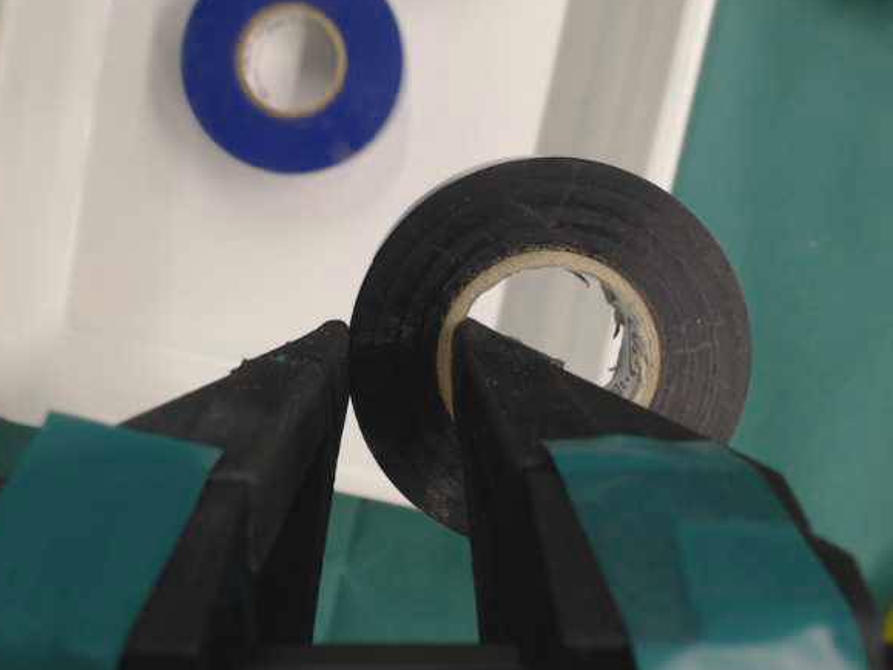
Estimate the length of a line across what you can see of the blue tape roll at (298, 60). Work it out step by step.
Actual span ≈ 7.3 cm
Edges: (182, 60), (401, 60)
Span in the image = 401 - 182 = 219 px
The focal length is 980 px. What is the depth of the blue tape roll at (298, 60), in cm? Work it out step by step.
Distance from the camera = focal length * actual span / span in the image = 980 * 7.3 / 219 = 32.7 cm
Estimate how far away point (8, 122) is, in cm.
32.0
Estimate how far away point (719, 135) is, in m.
0.342
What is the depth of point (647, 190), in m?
0.141
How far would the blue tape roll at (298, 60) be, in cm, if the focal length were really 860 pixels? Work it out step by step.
Distance from the camera = focal length * actual span / span in the image = 860 * 7.3 / 219 = 28.7 cm
